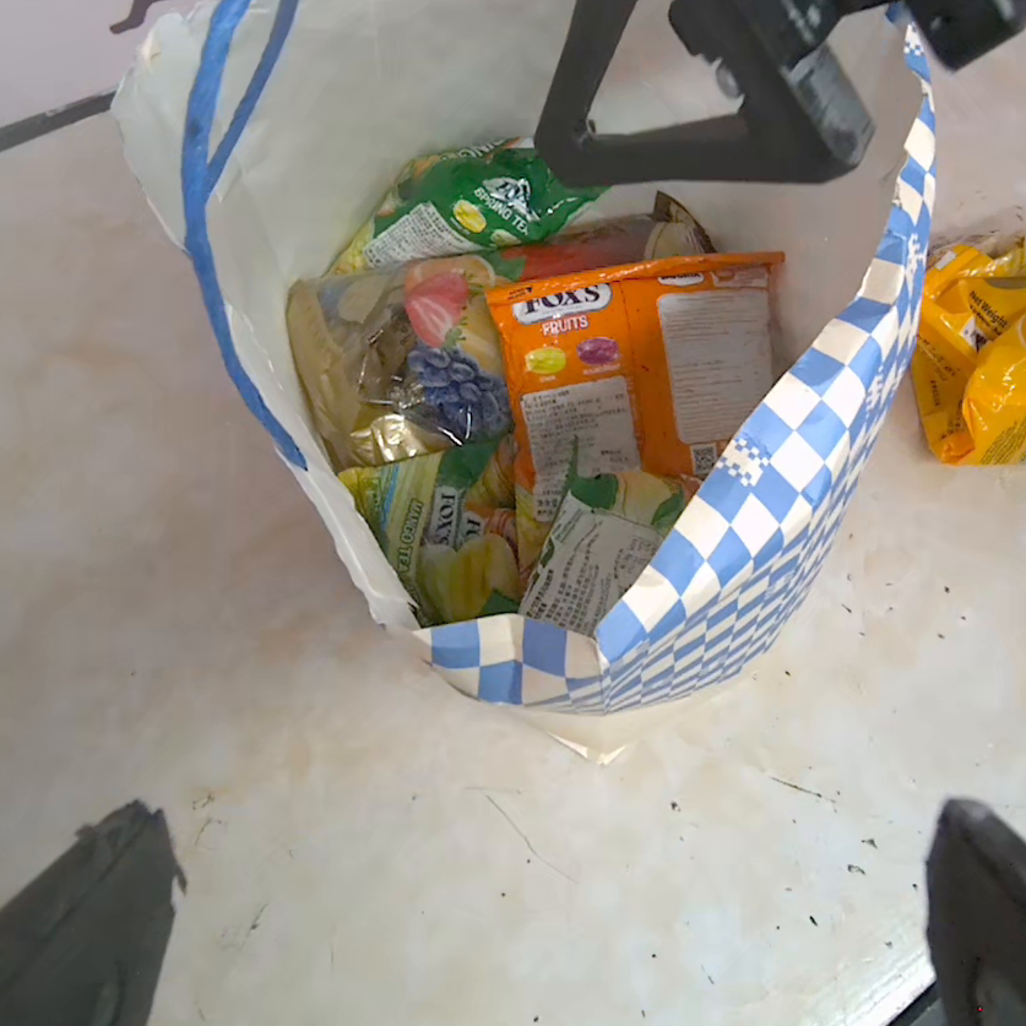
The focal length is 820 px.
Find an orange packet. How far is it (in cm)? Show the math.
Position in the image: (635, 348)
Opposite edges: (515, 403), (773, 363)
Span in the image = √((773 − 515)² + (403 − 363)²) = 261 px
Actual span ≈ 11.7 cm
Depth = focal length × actual span ÷ span in the image = 820 × 11.7 ÷ 261 = 36.8 cm
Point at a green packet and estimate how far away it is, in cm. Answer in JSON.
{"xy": [471, 200], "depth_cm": 39.7}
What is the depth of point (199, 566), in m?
0.463
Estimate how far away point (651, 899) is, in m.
0.396
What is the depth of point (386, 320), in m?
0.400
